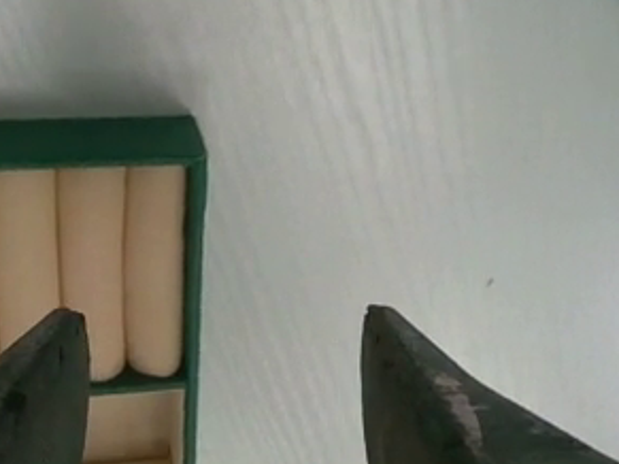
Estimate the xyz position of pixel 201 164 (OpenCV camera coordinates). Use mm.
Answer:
(-26, -16, 213)

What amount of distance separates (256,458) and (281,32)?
137 millimetres

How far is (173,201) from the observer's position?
0.716ft

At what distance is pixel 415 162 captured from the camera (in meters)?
0.25

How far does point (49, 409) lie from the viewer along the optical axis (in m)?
0.11

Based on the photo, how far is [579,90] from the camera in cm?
25.5

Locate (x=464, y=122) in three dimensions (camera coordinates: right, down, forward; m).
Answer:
(0.041, -0.030, 0.251)

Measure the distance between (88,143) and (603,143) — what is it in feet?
0.47

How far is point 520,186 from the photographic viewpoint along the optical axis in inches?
10.43

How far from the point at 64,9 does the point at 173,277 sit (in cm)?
7.0

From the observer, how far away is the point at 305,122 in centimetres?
23.9

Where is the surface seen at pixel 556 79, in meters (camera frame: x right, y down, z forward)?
(0.065, -0.041, 0.251)

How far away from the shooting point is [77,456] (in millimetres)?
131

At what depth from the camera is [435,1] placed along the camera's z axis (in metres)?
0.23

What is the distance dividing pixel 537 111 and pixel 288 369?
103 millimetres

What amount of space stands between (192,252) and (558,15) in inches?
4.43

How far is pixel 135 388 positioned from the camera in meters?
0.24

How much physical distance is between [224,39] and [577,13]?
9.3 cm
